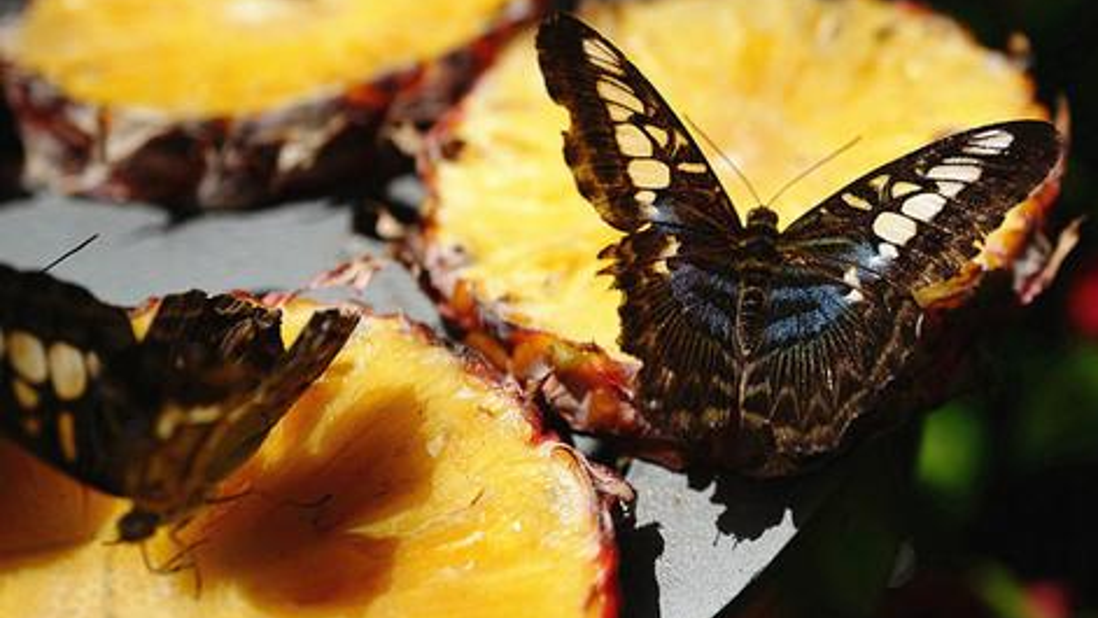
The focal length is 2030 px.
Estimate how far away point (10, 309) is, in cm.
28.3
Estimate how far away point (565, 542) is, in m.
0.307
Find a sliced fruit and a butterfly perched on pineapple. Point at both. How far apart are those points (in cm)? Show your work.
Sliced fruit: pixel (744, 110), depth ≈ 39.2 cm
Butterfly perched on pineapple: pixel (758, 281), depth ≈ 33.1 cm
Difference across the image ≈ 3.3 cm
Depth difference = 39.2 − 33.1 = 6.1 cm
Total distance = √(difference across the image² + depth difference²) = √(3.3² + 6.1²) = 6.9 cm
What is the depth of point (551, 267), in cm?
35.8
